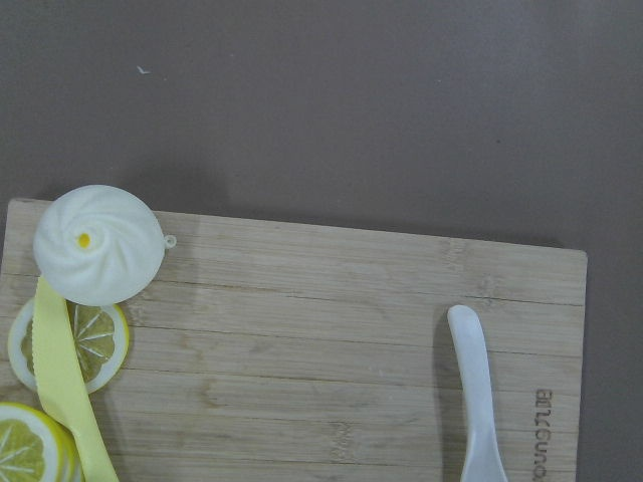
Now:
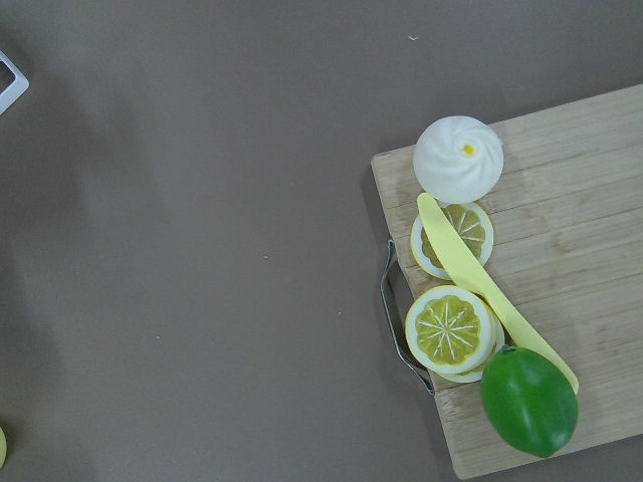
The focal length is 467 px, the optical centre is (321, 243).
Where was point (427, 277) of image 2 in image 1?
[17, 382]
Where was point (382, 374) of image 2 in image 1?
out of view
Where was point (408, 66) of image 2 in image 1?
[120, 103]
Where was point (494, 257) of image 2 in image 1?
[117, 384]
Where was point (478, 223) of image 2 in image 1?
[110, 334]
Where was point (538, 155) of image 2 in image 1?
[225, 273]
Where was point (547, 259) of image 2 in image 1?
[184, 407]
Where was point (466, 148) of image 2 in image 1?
[83, 237]
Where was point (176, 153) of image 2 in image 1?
out of view
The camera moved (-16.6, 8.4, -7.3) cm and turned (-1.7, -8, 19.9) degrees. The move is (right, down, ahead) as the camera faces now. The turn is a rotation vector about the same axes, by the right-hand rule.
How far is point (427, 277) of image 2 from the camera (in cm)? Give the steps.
Match in image 1: (17, 382)
Lens distortion: small
Corrected for the turn = (17, 382) rotated by (1.7, 8, -19.9) degrees = (160, 435)
Disparity in x = 160 - 427 = -267 px
Pixels from centre = 160 - 321 = -161 px
Depth = (focal length * move right - pixels from centre * move ahead) / disparity = (467 * (-16.6) - (-161) * (-7.3)) / (-267) = (-7752.2 - 1175.3) / (-267) = -8927.5 / (-267) = 33.4 cm
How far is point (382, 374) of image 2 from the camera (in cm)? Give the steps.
Match in image 1: out of view, so can't triangulate
Depth by eye ≈ 34.6 cm
